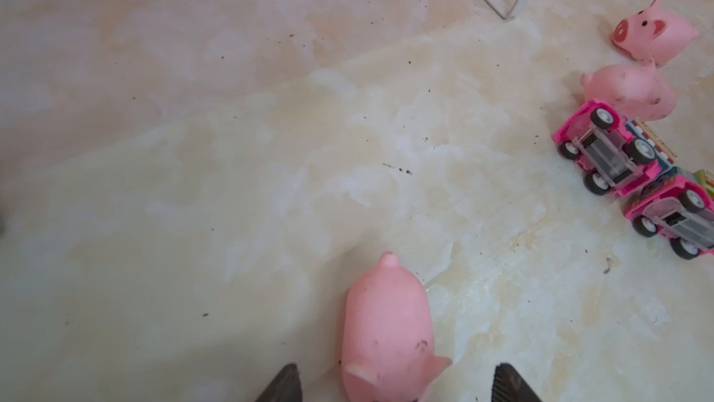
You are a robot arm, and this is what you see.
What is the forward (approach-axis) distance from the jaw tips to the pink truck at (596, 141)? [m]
0.099 m
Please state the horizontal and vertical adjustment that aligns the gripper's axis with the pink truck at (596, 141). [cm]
10.1 cm to the right; 3.3 cm up
